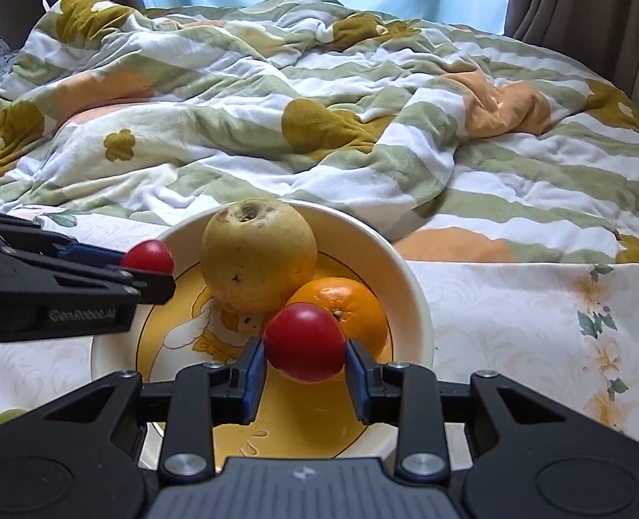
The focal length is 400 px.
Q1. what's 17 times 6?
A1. 17 times 6 is 102.

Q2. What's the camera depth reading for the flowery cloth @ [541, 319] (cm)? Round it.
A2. Roughly 25 cm from the viewpoint.

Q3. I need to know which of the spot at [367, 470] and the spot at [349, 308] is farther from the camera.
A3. The spot at [349, 308] is deeper.

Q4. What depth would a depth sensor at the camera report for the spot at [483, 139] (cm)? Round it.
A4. Approximately 65 cm.

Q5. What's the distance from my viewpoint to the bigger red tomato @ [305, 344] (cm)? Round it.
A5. Somewhere near 13 cm.

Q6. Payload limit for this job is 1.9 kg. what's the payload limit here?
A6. The payload limit is 1.9 kg.

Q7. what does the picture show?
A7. Two black grippers holding round red items near a plate of fruit, with a patterned bed cover behind.

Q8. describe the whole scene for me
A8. A black gripper holds a round red item, likely a tomato, over a plate with a yellow center, where an orange and a yellowish round fruit sit. A second black gripper on the left holds a smaller red item. Behind the plate is a rumpled green, white and orange patterned cover, with a pale floral cloth underneath the plate.

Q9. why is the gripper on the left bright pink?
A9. It's not pink, it's black.

